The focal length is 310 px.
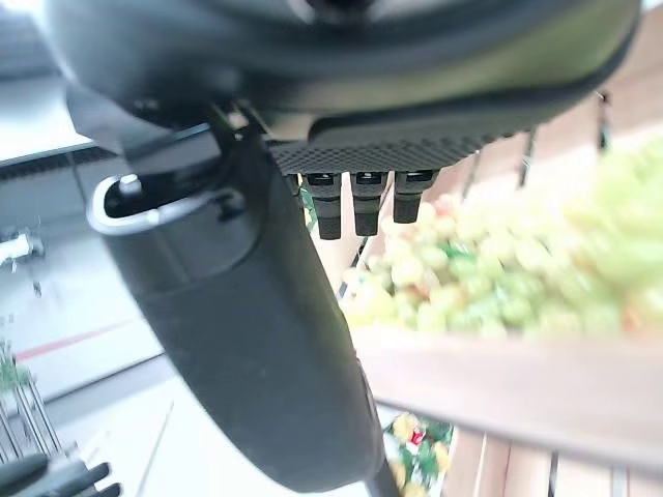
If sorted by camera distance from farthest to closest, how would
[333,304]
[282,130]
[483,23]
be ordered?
[333,304] → [282,130] → [483,23]

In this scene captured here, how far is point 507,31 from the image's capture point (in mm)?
42

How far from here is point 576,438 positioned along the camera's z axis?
111mm

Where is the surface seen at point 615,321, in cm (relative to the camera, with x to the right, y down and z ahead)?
(11.9, 2.6, 12.6)

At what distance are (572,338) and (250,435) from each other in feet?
0.443

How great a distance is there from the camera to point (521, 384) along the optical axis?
13.2 cm

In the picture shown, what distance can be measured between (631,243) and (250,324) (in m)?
0.162

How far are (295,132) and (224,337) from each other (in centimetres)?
4.8

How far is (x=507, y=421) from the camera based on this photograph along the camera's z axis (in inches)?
5.01

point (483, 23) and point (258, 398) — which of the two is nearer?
point (483, 23)

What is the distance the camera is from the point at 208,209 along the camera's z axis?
60 mm

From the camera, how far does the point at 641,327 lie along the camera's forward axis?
119mm

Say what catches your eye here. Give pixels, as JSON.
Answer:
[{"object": "green grapes", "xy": [496, 281]}]

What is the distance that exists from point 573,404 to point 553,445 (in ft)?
0.057

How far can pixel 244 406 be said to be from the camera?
84 mm

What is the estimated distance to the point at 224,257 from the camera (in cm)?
6.4

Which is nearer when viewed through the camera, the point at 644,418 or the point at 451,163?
the point at 451,163

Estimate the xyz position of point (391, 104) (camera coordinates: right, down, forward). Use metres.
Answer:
(0.010, -0.025, 0.050)
